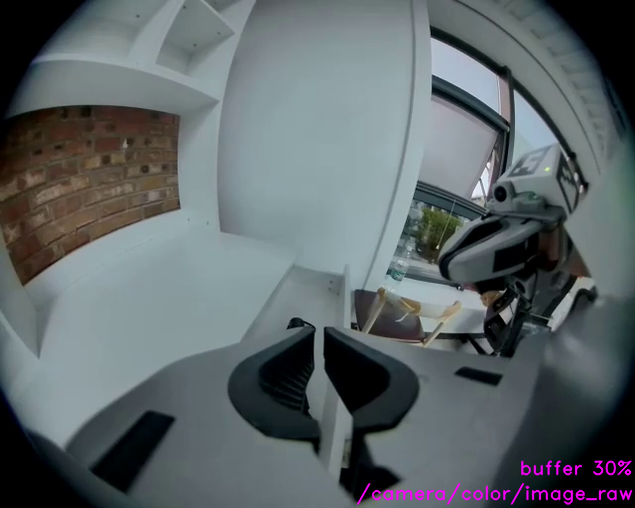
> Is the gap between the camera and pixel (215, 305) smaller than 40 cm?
yes
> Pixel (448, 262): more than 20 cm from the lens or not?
no
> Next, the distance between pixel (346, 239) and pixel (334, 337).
76.5 cm
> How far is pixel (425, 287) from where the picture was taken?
109.8 cm
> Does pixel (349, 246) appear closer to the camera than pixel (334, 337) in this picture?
no
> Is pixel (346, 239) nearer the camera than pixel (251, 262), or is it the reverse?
pixel (251, 262)
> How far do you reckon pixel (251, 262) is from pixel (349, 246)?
57.8 cm
